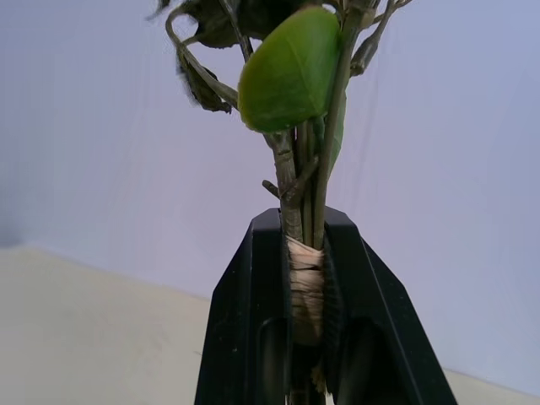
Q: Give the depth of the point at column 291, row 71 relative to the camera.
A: 62 millimetres
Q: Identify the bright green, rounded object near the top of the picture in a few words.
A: a green leaf
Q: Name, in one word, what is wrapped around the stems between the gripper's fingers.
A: twine
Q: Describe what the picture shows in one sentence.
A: A black two-fingered gripper holds a bundle of partly dried plant stems with leaves, in front of a plain pale wall and a cream-coloured surface.
